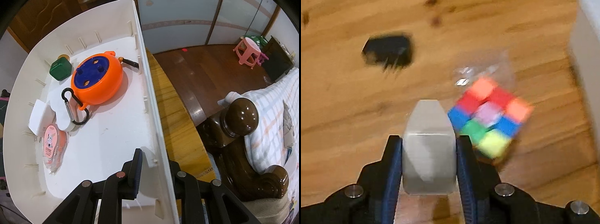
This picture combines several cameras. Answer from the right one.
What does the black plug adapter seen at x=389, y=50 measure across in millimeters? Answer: Roughly 40 mm.
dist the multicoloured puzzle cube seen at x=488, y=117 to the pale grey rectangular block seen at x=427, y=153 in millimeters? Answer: Roughly 93 mm.
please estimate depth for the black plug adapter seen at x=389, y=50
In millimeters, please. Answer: Roughly 295 mm.
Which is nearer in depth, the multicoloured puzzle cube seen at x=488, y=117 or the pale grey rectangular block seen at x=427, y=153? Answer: The pale grey rectangular block.
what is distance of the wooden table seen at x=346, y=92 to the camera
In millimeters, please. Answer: Roughly 298 mm.
